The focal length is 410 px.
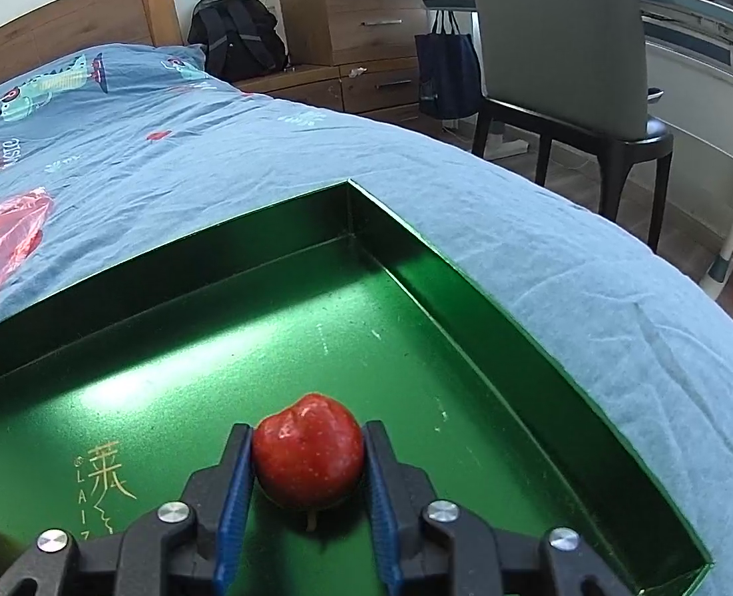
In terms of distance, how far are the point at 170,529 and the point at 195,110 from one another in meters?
0.72

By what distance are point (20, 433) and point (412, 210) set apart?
237 millimetres

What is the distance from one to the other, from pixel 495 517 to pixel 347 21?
5.272 ft

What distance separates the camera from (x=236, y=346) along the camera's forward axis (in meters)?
0.17

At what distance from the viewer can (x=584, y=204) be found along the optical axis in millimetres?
1315

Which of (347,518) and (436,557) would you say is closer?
(436,557)

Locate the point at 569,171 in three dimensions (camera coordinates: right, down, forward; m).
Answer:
(0.871, -0.538, 1.528)

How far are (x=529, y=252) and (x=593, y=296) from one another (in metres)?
0.04

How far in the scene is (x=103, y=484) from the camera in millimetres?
115

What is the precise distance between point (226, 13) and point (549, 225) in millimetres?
1602

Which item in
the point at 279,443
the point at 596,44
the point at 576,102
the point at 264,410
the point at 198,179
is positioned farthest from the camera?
the point at 576,102

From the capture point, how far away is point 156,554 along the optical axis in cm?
5.7

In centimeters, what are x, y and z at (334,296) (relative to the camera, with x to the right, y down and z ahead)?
(-1.4, -0.1, 18.5)

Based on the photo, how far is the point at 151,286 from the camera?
0.596 feet

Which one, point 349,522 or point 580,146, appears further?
point 580,146

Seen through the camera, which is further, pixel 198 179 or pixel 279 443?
pixel 198 179

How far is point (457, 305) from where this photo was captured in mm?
149

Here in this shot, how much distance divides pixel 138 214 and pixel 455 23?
4.850 ft

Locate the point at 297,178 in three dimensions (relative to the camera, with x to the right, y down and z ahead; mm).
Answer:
(-49, -89, 293)

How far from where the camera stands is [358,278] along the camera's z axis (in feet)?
0.63

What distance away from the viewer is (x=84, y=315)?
0.556 feet

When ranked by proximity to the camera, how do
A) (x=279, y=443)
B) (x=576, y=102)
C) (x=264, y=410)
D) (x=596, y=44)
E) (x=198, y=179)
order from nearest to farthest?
1. (x=279, y=443)
2. (x=264, y=410)
3. (x=198, y=179)
4. (x=596, y=44)
5. (x=576, y=102)

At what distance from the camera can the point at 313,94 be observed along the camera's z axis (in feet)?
4.52
